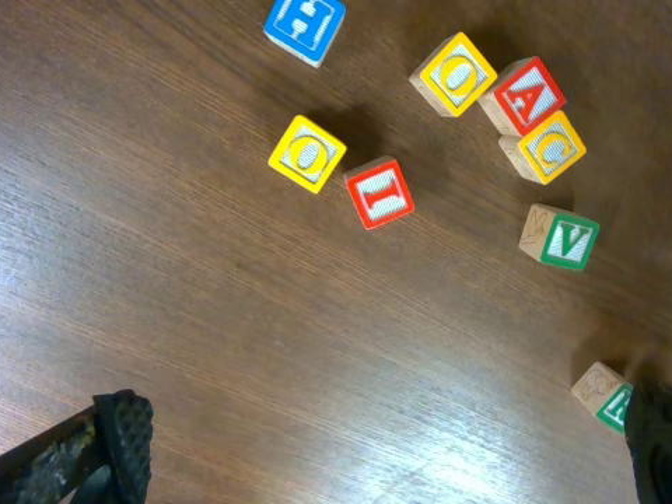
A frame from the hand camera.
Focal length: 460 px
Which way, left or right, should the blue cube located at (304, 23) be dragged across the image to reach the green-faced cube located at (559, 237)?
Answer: right
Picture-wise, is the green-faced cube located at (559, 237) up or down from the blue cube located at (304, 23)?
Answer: down
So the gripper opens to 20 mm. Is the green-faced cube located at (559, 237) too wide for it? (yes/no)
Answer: yes
